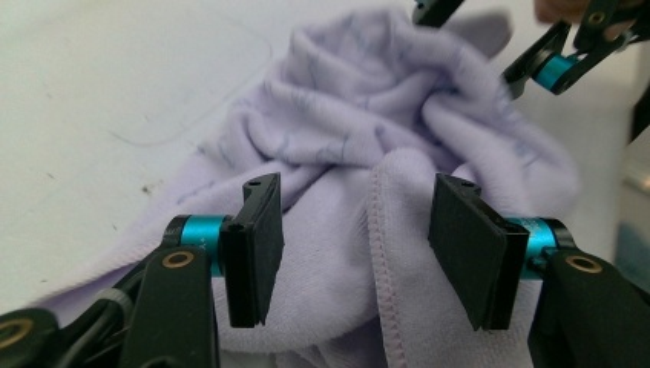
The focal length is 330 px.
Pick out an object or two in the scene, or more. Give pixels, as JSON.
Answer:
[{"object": "cloth", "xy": [368, 115]}]

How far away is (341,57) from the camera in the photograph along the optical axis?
20.7 centimetres

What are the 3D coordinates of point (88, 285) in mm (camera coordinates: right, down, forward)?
(-105, 45, 146)

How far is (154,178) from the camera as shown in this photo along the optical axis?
204 mm

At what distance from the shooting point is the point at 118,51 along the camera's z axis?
26.4 centimetres

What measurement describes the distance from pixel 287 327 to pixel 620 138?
311 millimetres

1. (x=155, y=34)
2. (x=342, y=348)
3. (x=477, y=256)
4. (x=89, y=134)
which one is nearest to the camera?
(x=477, y=256)

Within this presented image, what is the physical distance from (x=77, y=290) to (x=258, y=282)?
12.2 cm

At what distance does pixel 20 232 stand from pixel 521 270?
0.23 m

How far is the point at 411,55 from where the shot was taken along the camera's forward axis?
0.19m

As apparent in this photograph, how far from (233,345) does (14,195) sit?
16.0cm

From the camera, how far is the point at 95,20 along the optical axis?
0.28m

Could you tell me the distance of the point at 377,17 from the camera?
0.663 ft

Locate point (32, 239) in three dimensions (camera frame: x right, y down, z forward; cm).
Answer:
(-15.6, 3.0, 17.6)

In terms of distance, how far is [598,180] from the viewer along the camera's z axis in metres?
0.25

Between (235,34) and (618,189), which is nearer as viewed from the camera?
(618,189)

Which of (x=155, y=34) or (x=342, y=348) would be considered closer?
(x=342, y=348)

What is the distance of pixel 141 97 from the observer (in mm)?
239
